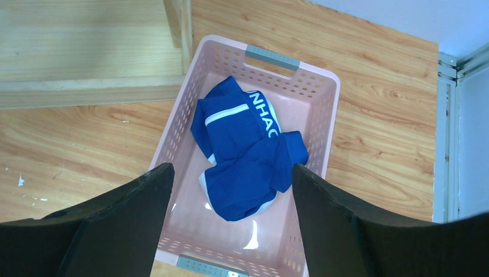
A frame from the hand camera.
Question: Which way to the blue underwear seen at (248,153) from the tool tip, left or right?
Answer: It's right for the blue underwear seen at (248,153).

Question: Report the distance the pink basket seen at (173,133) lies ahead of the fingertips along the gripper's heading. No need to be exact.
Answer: 13 centimeters along the approach axis.

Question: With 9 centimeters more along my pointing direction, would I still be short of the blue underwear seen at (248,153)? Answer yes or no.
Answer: Yes

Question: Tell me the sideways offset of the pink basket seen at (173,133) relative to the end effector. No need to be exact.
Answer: Something like 9 centimeters left.

